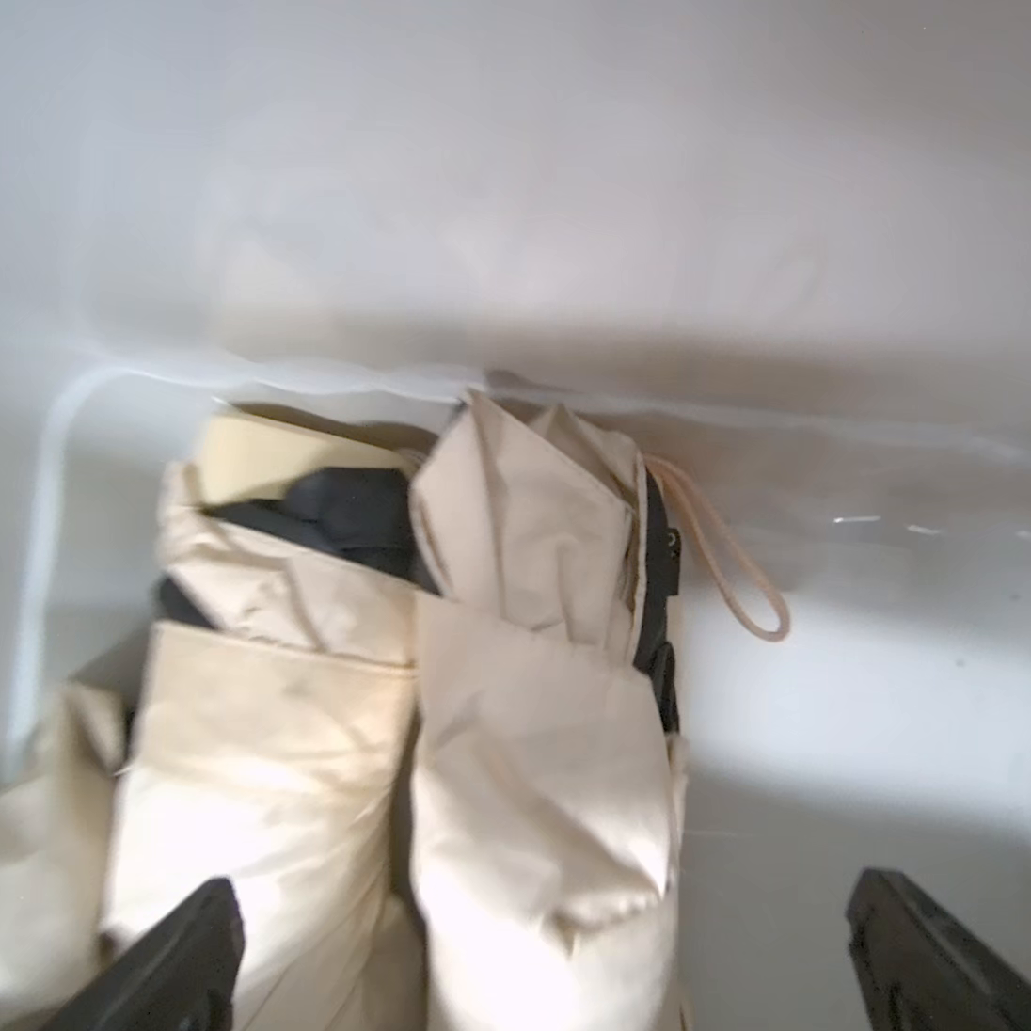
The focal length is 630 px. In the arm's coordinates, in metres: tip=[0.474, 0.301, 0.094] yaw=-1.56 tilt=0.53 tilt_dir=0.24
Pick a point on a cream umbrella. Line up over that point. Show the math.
Cream umbrella: at (543, 763)
Going straight down, the gripper lands at: (582, 855)
Offset right in the picture ≈ -0.008 m
Offset up in the picture ≈ 0.016 m
Picture right, in the arm's axes = (cos(yaw), sin(yaw)) = (cos(-1.56), sin(-1.56)) = (0.011, -1.000)
Picture up, in the arm's axes = (-sin(yaw), cos(yaw)) = (1.000, 0.011)
Move = offset right * picture right + offset up * picture up = -0.008 * (0.011, -1.000) + 0.016 * (1.000, 0.011) = (0.016, 0.008) m
Target = tip + move = (0.474, 0.301) + (0.016, 0.008) = (0.490, 0.309) m
Length of the move = sqrt(0.016^2 + 0.008^2) = 0.018 m
Already lined up (within 0.02 m)? 0.018 < 0.02, so yes
